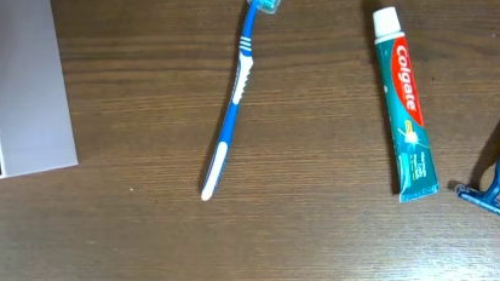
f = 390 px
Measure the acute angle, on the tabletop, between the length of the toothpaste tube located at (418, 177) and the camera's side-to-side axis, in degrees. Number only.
78
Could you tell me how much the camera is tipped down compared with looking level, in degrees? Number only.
87
